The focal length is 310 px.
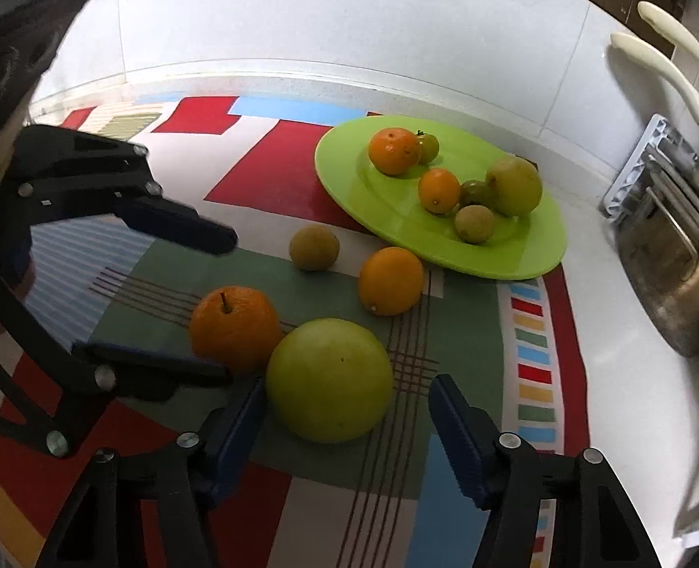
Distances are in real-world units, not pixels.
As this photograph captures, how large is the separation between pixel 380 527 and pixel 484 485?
0.223 ft

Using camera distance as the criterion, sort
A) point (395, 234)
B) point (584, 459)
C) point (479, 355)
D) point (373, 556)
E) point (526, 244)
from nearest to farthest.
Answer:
point (584, 459), point (373, 556), point (479, 355), point (395, 234), point (526, 244)

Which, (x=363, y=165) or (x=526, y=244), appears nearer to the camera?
(x=526, y=244)

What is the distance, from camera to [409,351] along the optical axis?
0.501 feet

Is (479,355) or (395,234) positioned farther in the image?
(395,234)

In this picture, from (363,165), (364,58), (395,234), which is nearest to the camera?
(395,234)

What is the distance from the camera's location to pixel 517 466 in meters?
0.058

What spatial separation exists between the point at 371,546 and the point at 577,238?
0.317 m

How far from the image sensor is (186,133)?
0.897ft

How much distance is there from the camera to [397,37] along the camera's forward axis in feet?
0.820

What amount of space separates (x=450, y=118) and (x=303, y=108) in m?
0.164

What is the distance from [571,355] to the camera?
163 millimetres

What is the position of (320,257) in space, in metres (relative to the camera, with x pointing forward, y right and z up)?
(0.164, -0.016, 0.014)

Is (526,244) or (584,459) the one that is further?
(526,244)

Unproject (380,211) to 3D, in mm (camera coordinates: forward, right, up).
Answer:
(196, 20, 47)

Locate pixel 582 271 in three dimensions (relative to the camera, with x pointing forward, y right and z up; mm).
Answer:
(221, 210, 14)

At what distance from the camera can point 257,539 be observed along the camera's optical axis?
0.089 meters

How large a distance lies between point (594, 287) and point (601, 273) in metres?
0.035

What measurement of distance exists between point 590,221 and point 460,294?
0.856 ft

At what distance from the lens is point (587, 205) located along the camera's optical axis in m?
0.307

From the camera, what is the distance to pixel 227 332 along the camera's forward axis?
0.367 feet

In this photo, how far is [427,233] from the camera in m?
0.190

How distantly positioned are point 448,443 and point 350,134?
0.832 ft
